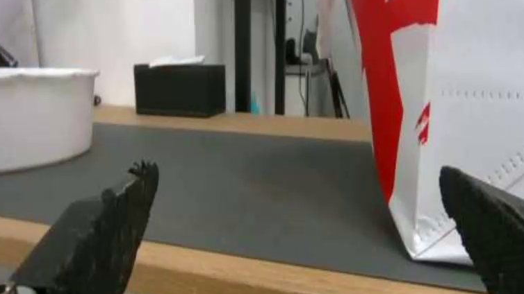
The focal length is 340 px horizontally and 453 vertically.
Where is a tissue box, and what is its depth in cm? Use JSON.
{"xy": [168, 90], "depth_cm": 83.7}
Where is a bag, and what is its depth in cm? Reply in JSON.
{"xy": [479, 19], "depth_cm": 23.4}
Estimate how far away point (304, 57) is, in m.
2.437
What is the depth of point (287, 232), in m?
0.320
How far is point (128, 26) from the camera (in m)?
0.971
